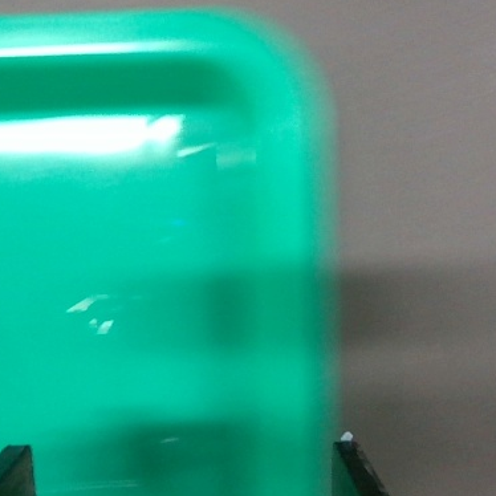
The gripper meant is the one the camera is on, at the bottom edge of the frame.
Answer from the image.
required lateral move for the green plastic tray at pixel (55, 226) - left
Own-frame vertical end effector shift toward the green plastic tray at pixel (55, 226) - up
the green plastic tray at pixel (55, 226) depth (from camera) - 19 cm
